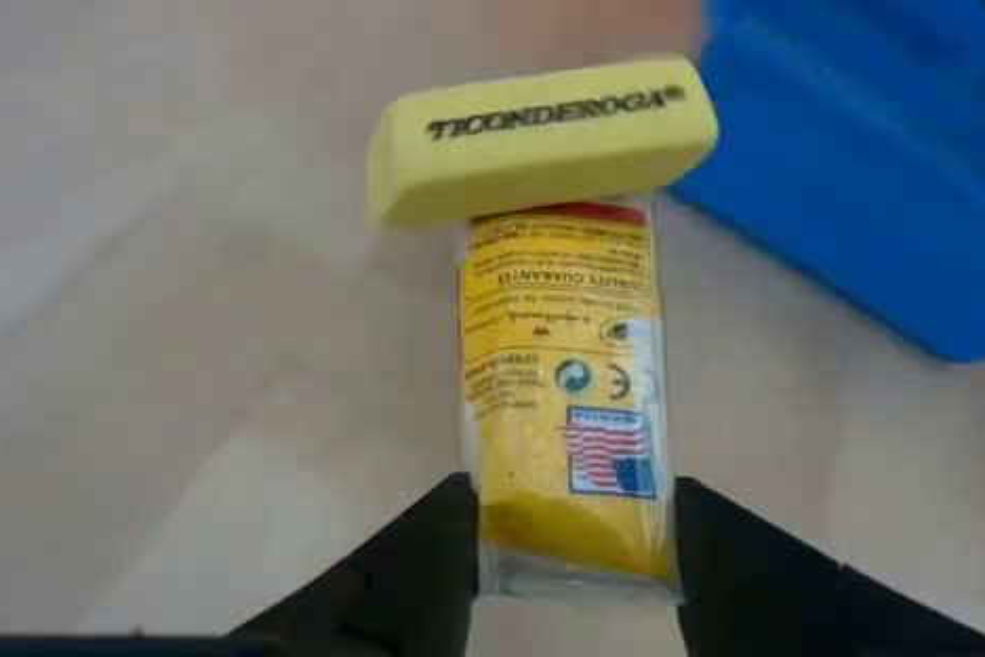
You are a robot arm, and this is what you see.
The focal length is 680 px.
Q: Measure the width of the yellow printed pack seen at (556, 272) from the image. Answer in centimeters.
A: 3.3 centimeters
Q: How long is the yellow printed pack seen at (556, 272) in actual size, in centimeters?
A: 6.4 centimeters
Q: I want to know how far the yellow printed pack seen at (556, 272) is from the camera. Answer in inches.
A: 4.6 inches
